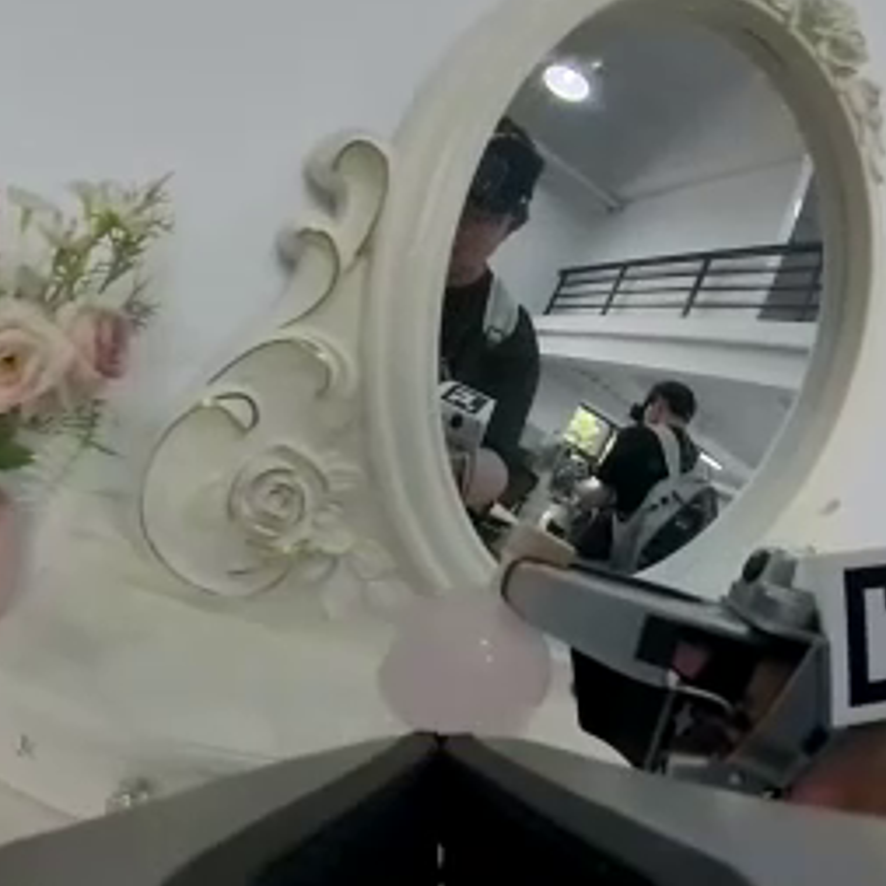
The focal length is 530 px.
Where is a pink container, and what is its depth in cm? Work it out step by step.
Position in the image: (467, 670)
Edge pixels: (383, 660), (551, 660)
Span in the image = 551 − 383 = 168 px
True span ≈ 7.9 cm
Distance = focal length × true span ÷ span in the image = 530 × 7.9 ÷ 168 = 24.9 cm
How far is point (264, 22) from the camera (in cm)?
26.6
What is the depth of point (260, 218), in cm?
29.6
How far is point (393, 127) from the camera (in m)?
0.298
